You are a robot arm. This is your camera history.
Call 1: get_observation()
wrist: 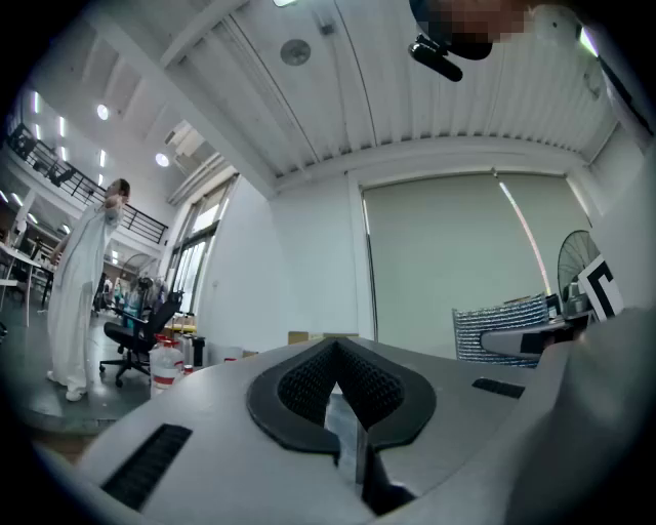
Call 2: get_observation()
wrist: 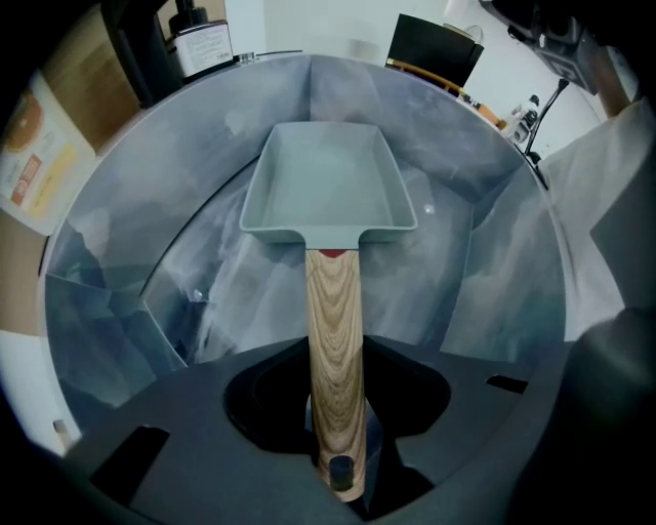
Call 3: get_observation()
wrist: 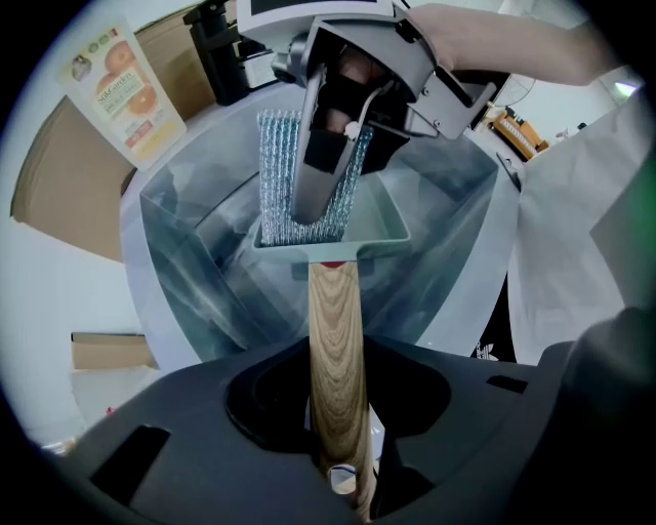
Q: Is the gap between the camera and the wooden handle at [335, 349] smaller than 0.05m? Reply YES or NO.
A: NO
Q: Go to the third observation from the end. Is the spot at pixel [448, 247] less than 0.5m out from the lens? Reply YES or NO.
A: NO
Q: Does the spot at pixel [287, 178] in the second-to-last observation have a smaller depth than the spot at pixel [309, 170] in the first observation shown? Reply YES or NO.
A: YES
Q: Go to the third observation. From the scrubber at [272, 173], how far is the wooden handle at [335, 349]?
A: about 0.13m
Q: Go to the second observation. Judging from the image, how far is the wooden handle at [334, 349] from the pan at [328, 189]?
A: about 0.15m
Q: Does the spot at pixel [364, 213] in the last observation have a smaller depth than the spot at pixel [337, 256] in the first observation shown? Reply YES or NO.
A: YES
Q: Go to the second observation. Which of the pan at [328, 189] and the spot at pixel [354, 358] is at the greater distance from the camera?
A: the pan at [328, 189]
